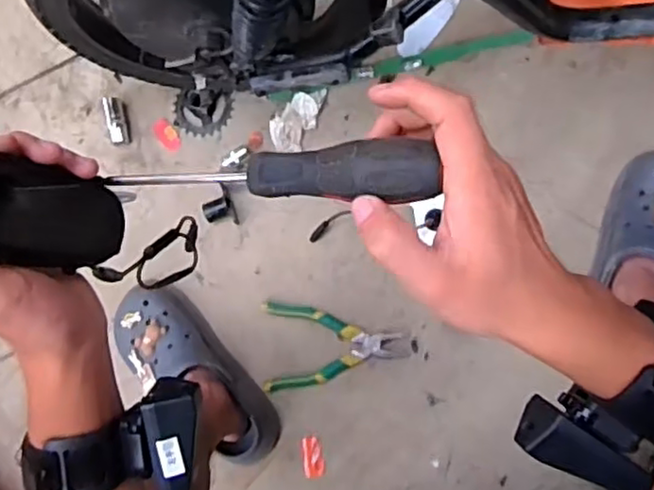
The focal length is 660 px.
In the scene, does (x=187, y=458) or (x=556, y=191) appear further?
(x=556, y=191)

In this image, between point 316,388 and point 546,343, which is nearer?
point 546,343

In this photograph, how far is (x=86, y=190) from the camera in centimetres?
39.6

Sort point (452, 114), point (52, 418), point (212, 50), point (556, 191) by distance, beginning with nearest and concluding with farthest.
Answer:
point (452, 114), point (52, 418), point (212, 50), point (556, 191)

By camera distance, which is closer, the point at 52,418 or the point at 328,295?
the point at 52,418

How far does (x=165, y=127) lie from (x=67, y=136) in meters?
0.152

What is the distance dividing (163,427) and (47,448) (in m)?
0.062

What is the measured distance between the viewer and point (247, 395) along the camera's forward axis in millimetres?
860

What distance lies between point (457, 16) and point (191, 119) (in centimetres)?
40.0

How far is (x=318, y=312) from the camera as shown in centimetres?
87.9

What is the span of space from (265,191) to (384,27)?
0.358 meters

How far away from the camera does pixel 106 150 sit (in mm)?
956

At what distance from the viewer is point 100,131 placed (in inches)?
37.63

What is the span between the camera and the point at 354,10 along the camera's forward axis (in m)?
0.713

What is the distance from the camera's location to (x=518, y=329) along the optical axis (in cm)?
32.8

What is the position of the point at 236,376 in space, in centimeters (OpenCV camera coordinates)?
(-11.9, 17.3, 87.3)

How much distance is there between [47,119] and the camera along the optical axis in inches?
38.66

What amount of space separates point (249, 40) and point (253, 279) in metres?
0.385

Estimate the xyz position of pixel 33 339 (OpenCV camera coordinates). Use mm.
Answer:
(-147, 47, 330)

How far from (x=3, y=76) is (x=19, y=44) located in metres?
0.055

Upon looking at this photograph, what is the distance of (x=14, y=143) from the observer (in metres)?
0.335

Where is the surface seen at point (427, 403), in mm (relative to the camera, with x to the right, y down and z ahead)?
(130, 206, 866)

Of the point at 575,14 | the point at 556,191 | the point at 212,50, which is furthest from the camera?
the point at 556,191
